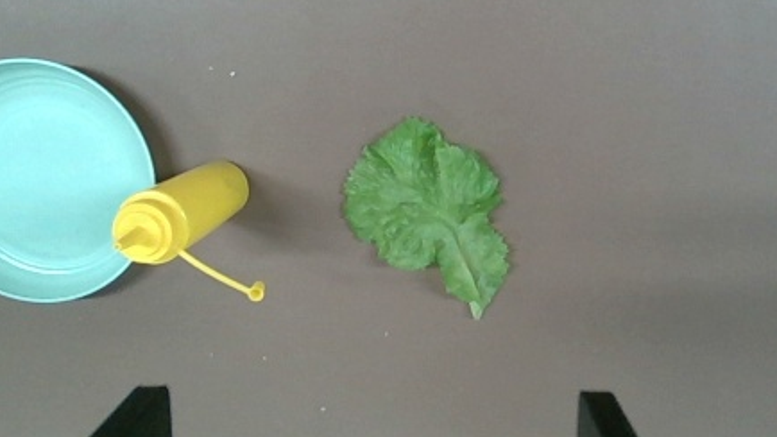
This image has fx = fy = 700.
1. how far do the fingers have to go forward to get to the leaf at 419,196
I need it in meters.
approximately 0.39 m
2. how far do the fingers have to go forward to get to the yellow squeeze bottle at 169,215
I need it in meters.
approximately 0.26 m
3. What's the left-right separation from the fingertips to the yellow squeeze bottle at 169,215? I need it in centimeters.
left: 14 cm
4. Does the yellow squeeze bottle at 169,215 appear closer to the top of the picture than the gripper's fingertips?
yes
